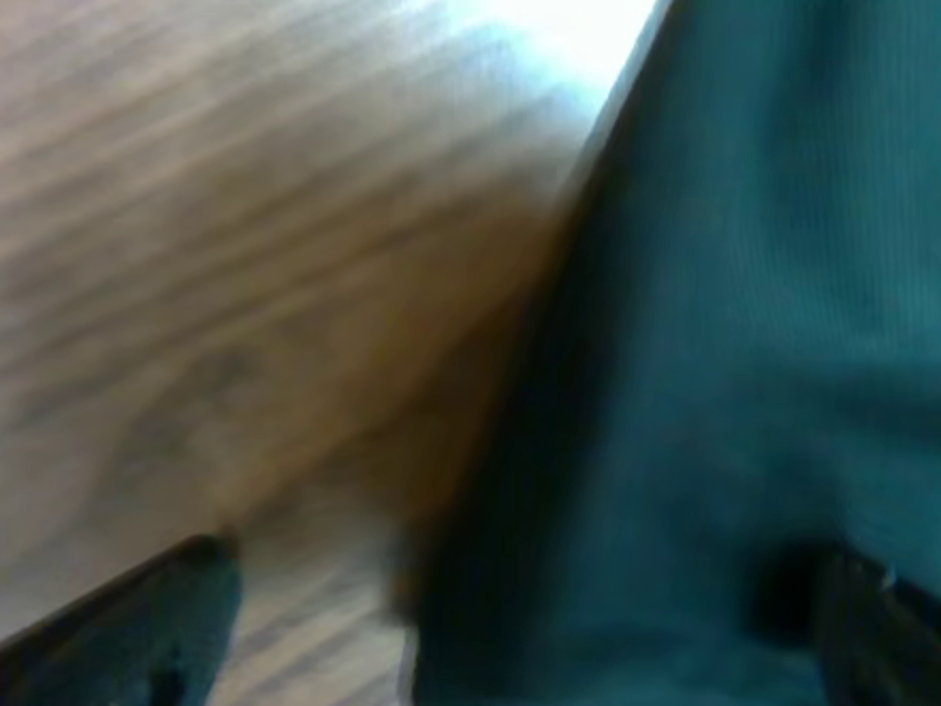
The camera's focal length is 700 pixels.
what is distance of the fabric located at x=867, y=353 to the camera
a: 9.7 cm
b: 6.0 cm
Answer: a
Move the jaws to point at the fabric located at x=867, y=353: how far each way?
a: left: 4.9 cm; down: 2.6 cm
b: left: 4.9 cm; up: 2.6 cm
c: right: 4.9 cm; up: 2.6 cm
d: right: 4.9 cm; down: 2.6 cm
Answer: c
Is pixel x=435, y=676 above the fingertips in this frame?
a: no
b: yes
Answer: a
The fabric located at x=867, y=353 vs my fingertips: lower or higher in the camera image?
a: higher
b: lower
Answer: a
